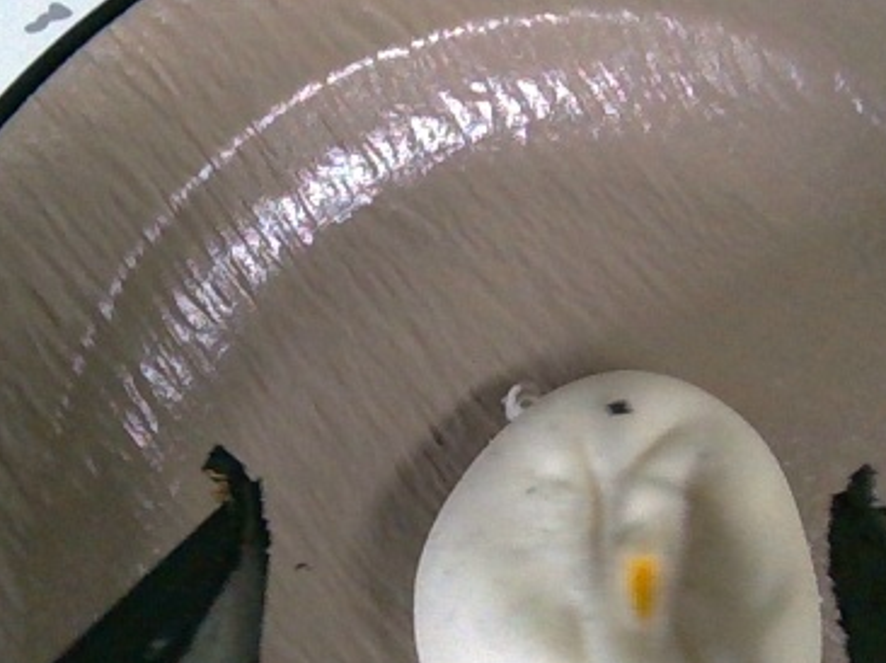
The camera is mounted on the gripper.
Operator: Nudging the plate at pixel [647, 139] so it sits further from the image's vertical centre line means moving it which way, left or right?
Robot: Right
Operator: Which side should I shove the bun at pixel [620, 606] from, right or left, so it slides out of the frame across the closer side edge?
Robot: Left
